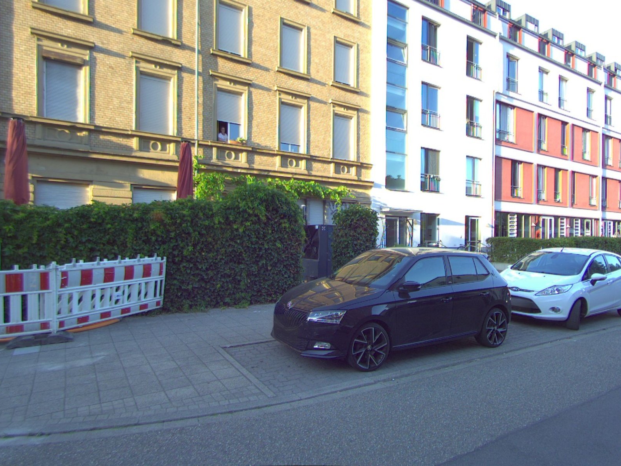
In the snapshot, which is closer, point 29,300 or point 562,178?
point 29,300

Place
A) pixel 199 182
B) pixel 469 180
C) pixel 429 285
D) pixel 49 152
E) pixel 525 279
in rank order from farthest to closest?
1. pixel 469 180
2. pixel 199 182
3. pixel 49 152
4. pixel 525 279
5. pixel 429 285

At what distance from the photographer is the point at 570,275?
24.5 feet

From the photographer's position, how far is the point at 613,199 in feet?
114

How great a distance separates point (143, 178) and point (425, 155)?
15.2 meters

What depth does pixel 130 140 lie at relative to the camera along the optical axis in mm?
13720

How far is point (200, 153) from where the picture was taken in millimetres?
14663

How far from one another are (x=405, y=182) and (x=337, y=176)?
15.6 ft

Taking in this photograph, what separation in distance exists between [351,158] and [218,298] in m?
12.3

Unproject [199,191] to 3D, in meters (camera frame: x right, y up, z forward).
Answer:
(-4.19, 1.50, 14.31)

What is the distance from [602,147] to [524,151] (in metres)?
12.8

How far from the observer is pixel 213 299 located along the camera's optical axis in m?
8.20

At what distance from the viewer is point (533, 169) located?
29.7 meters

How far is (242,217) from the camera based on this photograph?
8.52 meters

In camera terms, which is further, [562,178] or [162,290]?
[562,178]

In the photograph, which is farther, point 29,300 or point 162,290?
point 162,290

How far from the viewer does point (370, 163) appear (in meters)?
19.6

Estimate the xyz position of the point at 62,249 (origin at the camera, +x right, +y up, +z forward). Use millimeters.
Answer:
(-4447, -286, 6757)

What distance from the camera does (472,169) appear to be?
79.2 feet

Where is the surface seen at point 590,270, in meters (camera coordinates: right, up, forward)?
(5.57, -0.71, 7.72)

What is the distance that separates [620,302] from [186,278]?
9570mm

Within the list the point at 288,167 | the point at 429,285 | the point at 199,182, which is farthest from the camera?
the point at 288,167

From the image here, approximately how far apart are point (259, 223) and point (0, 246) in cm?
465
